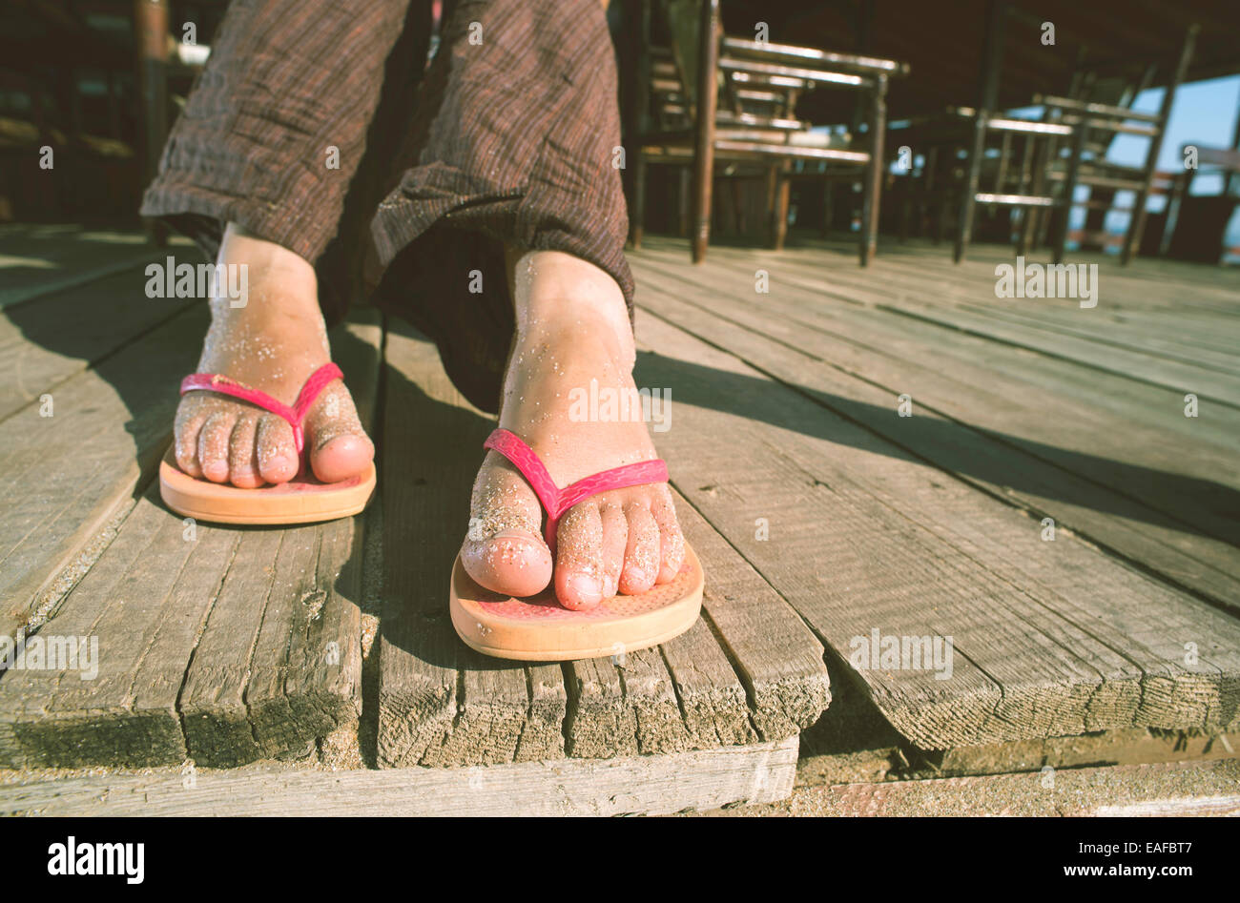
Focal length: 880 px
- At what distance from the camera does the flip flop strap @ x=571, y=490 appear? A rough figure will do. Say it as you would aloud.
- Three hundred eighty-four millimetres.
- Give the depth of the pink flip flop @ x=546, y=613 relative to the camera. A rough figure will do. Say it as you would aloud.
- Three hundred thirty-nine millimetres.
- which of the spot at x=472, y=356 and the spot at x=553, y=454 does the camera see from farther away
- The spot at x=472, y=356.
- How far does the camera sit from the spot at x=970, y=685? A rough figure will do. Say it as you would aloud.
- Three hundred forty-two millimetres.
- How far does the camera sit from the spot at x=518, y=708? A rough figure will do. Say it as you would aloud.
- Three hundred fifteen millimetres.
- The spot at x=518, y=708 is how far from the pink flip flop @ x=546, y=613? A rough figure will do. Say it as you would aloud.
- Thirty-nine millimetres.
